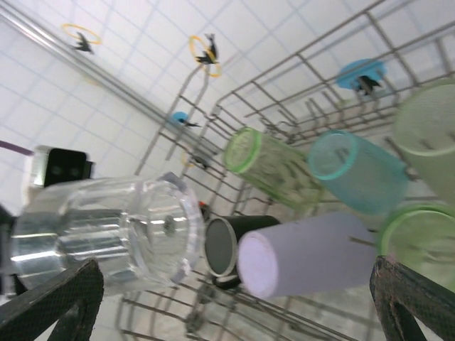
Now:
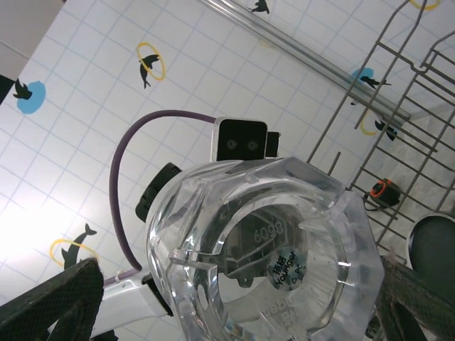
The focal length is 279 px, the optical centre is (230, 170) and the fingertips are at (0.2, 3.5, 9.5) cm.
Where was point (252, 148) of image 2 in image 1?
[75, 174]
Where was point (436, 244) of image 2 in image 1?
[215, 236]
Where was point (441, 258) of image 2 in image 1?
[218, 245]
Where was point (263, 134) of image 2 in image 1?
[82, 163]
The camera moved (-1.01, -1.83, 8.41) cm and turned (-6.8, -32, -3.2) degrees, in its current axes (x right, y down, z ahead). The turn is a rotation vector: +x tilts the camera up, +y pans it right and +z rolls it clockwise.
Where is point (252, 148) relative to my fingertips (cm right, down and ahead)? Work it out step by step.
Match in image 1: (75, 174)
Lens distortion: too large to triangulate
Depth by eye: about 23.4 cm
Right of the camera = (x - centre x) * depth / focal length = (252 - 230) * 23.4 / 279 = 1.8 cm
Down from the camera = (y - centre y) * depth / focal length = (148 - 170) * 23.4 / 279 = -1.8 cm
Offset = (right, down, depth) - fingertips = (1.8, -1.8, 23.4) - (0.2, 3.5, 9.5) = (1.6, -5.3, 13.9) cm
Between the fingers? no
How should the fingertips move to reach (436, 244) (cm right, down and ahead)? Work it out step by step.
Match in image 1: (215, 236)
Lens distortion: small
Without the rotation = (215, 236) rotated by (6.8, 32, 3.2) degrees = (379, 211)
Disparity in x = 379 - 436 = -57 px
Pixels from centre = 379 - 230 = 149 px
Depth = (focal length * move right - pixels from centre * move ahead) / disparity = (279 * (-1.01) - 149 * 8.41) / (-57) = (-281.79 - 1253.09) / (-57) = -1534.88 / (-57) = 26.9 cm
Right of the camera: about 20.2 cm
Down from the camera: about 7.2 cm
Offset = (right, down, depth) - fingertips = (20.2, 7.2, 26.9) - (0.2, 3.5, 9.5) = (20.0, 3.7, 17.4) cm
Between the fingers? no
